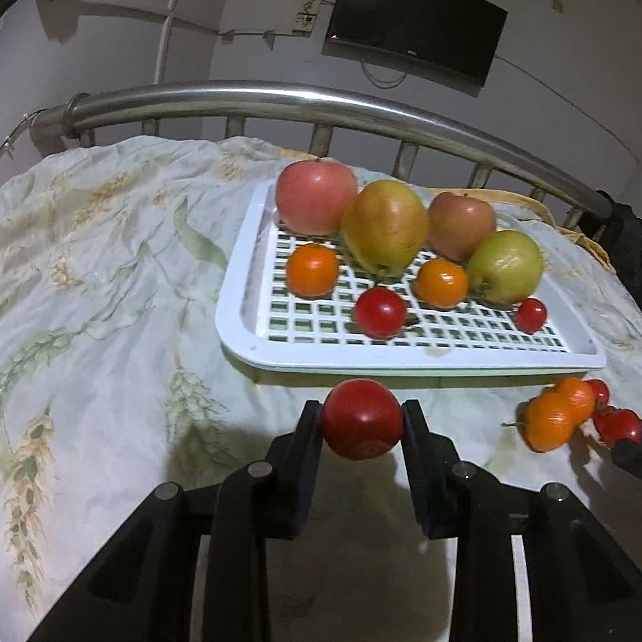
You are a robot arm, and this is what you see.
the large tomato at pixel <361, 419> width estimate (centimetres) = 2.9
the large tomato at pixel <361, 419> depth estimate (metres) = 0.103
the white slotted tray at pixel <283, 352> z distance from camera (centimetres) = 14.5
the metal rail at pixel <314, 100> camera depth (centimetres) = 36.0
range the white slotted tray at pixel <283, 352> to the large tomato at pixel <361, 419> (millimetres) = 59
